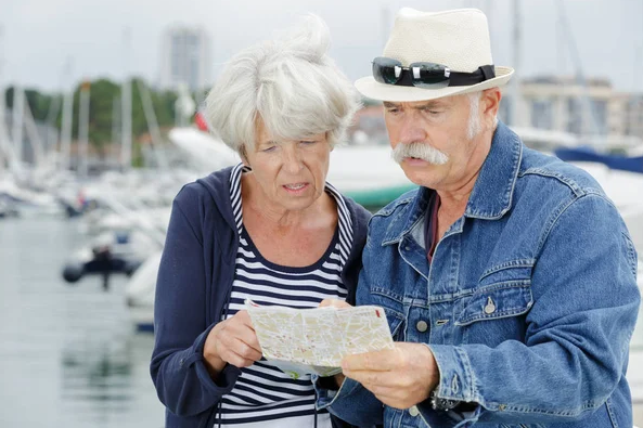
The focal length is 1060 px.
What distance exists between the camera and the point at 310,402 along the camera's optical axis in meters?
2.93

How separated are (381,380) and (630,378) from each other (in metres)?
3.34

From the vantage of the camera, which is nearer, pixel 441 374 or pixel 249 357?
pixel 441 374

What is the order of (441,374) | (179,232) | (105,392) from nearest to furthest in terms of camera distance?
1. (441,374)
2. (179,232)
3. (105,392)

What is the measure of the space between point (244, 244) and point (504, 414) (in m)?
1.08

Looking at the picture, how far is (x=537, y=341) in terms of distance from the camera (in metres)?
2.23

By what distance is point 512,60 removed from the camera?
80.2ft

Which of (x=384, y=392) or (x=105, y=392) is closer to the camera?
(x=384, y=392)

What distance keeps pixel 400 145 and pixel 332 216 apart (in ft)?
2.36

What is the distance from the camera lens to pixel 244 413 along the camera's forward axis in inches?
115

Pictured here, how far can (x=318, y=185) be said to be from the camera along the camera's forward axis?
296cm

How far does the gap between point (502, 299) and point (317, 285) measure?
0.75 meters

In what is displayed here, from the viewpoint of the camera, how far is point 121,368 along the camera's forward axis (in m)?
14.1

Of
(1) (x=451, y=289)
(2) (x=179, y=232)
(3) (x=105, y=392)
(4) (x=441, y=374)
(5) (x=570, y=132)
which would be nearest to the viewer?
(4) (x=441, y=374)

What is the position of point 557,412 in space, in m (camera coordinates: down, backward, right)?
(0.41, -2.19, 0.49)

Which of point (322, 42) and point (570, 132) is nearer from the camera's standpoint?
point (322, 42)

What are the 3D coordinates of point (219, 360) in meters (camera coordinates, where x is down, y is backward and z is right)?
(0.38, -2.77, -0.26)

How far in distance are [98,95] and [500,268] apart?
257 feet

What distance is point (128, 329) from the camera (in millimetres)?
17890

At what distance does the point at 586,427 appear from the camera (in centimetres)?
232

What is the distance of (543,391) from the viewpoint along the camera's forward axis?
2.15 m

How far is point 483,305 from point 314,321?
18.0 inches

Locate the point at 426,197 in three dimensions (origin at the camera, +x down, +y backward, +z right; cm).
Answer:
(-4, -277, 27)
